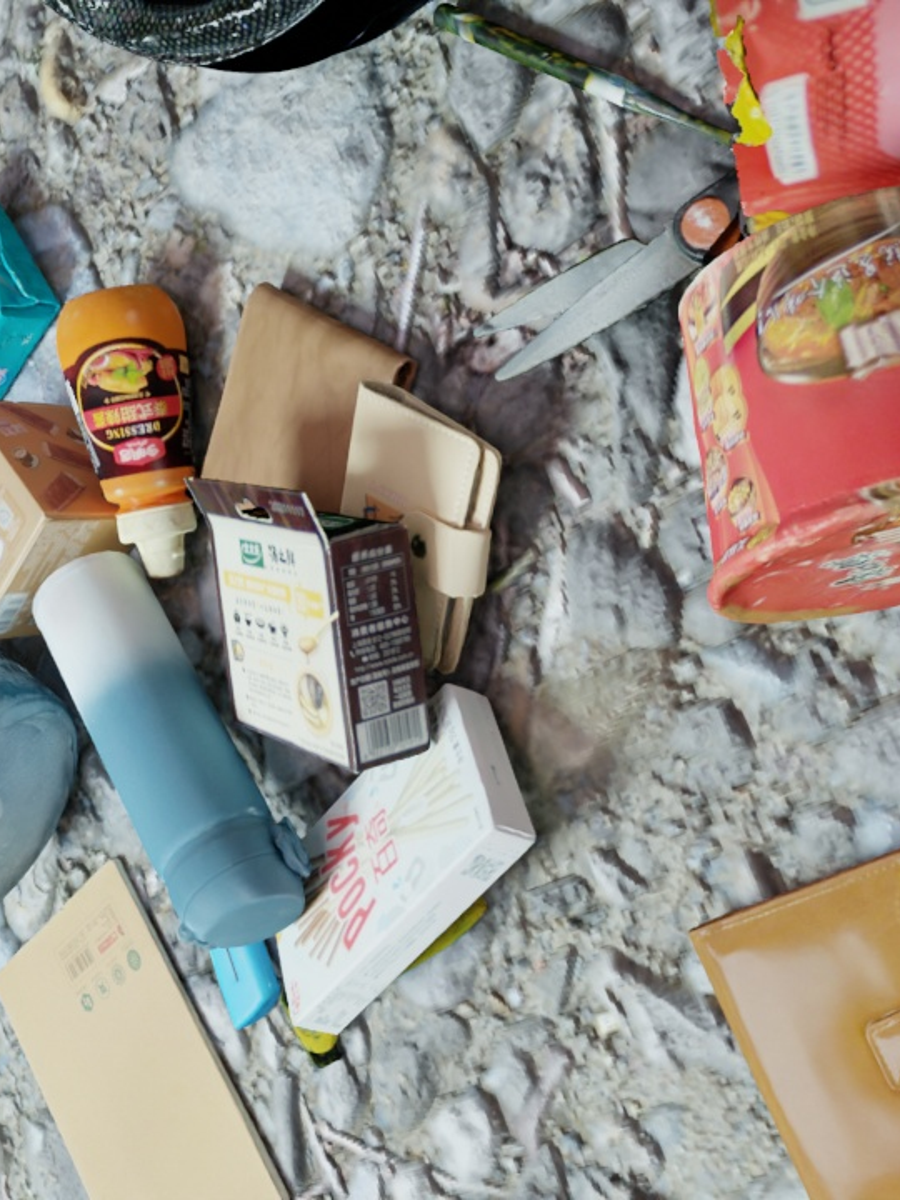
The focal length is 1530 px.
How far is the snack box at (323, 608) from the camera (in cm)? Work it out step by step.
Edge pixels: (295, 489), (355, 772)
Real size across the line of sight ≈ 13.1 cm
Size in the image = √((355 - 295)² + (772 - 489)²) = 289 px
Distance from the camera = focal length × real size / size in the image = 1530 × 13.1 / 289 = 69.4 cm
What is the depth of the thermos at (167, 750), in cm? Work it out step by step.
Edge pixels: (81, 557), (267, 939)
Real size across the line of sight ≈ 21.1 cm
Size in the image = √((267 - 81)² + (939 - 557)²) = 425 px
Distance from the camera = focal length × real size / size in the image = 1530 × 21.1 / 425 = 76.0 cm
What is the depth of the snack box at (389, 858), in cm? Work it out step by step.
Edge pixels: (506, 748), (283, 986)
Real size across the line of sight ≈ 14.8 cm
Size in the image = √((506 - 283)² + (986 - 748)²) = 326 px
Distance from the camera = focal length × real size / size in the image = 1530 × 14.8 / 326 = 69.5 cm
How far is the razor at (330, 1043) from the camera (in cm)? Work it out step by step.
Edge pixels: (280, 1004), (488, 906)
Real size across the line of sight ≈ 10.9 cm
Size in the image = √((488 - 280)² + (1004 - 906)²) = 230 px
Distance from the camera = focal length × real size / size in the image = 1530 × 10.9 / 230 = 72.5 cm
